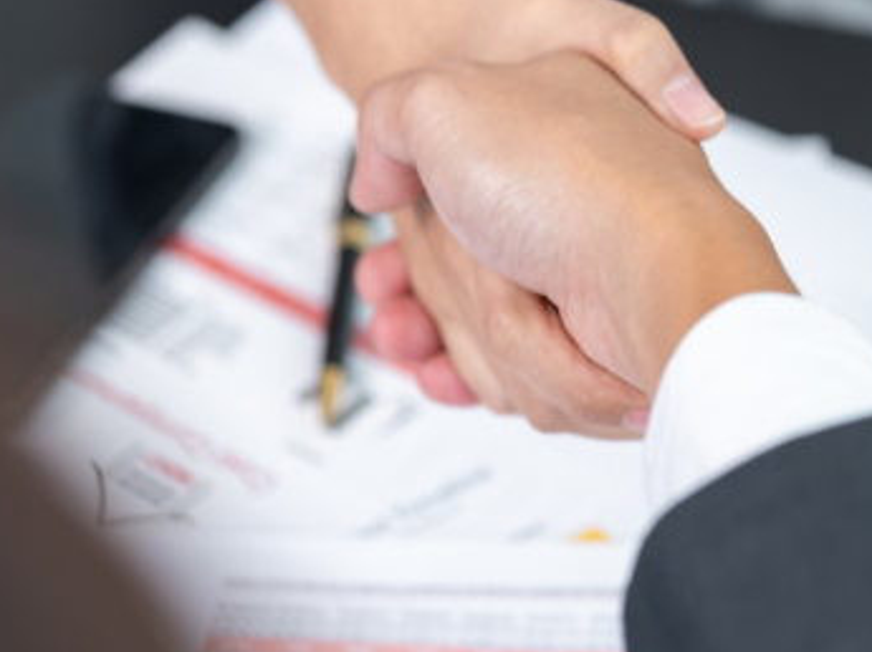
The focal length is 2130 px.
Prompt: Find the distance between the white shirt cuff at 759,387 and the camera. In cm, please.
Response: Close to 57.0 cm.

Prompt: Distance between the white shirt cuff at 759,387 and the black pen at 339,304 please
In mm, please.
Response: 313 mm

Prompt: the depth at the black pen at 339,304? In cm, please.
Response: Around 84.5 cm.

